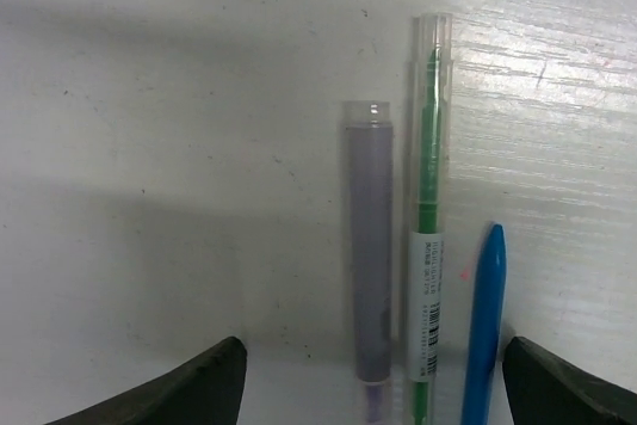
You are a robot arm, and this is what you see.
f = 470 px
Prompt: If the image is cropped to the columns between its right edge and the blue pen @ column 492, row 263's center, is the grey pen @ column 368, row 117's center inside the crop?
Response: no

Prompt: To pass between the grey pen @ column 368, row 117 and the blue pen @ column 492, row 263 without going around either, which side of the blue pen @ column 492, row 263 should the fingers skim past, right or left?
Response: left

